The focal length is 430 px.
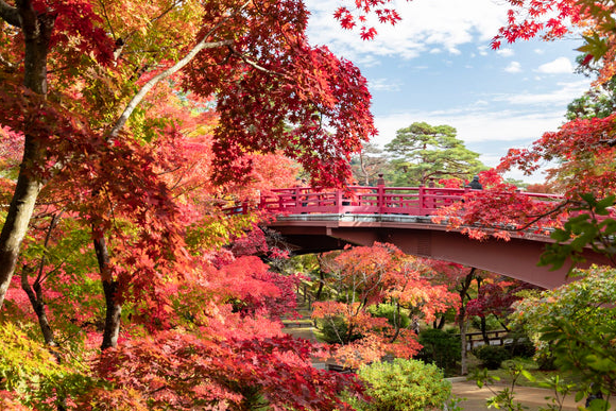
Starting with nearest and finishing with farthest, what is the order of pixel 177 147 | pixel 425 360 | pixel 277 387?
pixel 277 387 → pixel 177 147 → pixel 425 360

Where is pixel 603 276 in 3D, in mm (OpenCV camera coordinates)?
(4915, 1182, 7124)

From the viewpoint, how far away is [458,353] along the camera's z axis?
60.2 feet

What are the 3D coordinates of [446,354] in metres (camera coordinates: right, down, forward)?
(5.92, 6.35, 18.27)

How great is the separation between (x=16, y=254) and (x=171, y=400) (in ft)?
5.59

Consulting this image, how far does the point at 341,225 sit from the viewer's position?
597 inches

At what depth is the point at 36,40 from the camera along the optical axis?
275 centimetres

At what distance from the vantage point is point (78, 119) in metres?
2.68

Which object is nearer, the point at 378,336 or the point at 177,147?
the point at 177,147

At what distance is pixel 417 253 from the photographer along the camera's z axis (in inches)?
549

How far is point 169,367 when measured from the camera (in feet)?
12.1

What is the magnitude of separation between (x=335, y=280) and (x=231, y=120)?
15653 millimetres

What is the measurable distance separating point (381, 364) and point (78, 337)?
717cm

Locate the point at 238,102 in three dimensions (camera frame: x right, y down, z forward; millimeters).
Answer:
(-801, -1186, 4892)

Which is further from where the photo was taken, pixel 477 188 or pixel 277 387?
pixel 477 188

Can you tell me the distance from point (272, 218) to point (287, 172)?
205 cm

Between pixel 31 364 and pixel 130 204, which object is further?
pixel 31 364

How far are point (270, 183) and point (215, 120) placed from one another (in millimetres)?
2986

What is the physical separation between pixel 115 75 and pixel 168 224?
3024 mm

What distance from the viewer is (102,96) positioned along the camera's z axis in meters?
4.65

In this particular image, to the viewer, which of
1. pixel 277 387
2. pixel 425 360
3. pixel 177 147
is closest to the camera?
pixel 277 387

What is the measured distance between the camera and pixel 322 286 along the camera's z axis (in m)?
24.9

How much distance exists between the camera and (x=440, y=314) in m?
19.8
